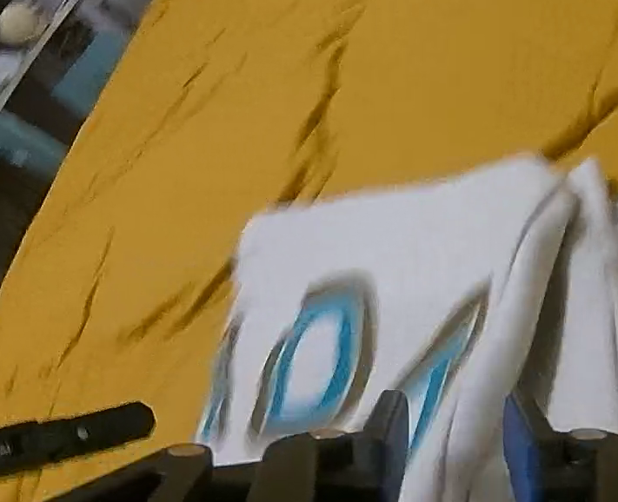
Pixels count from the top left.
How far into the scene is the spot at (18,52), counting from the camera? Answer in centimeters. The camera is separated from the spot at (18,52) by 199.7 centimeters.
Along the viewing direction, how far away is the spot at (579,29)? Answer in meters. The range from the camera to the spot at (579,29) is 0.293 meters.
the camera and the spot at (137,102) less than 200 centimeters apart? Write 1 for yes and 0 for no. 1
